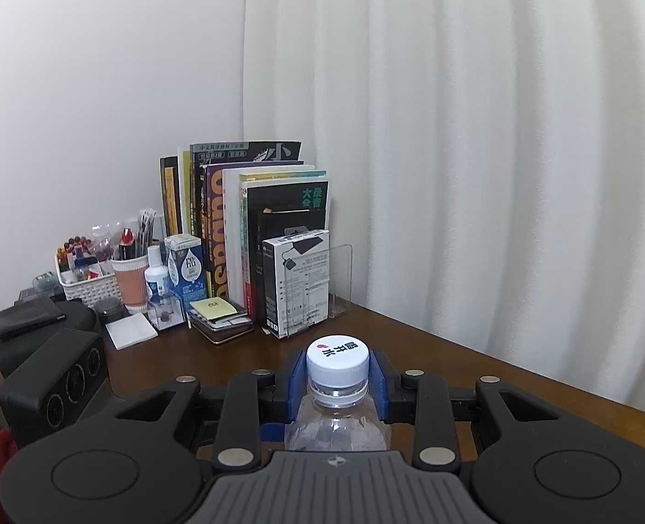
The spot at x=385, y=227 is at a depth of 558 mm.
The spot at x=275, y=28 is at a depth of 676 mm.
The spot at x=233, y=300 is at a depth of 578 mm.
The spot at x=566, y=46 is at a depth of 290 mm.
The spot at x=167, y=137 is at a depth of 717 mm.
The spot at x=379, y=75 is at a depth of 502 mm.
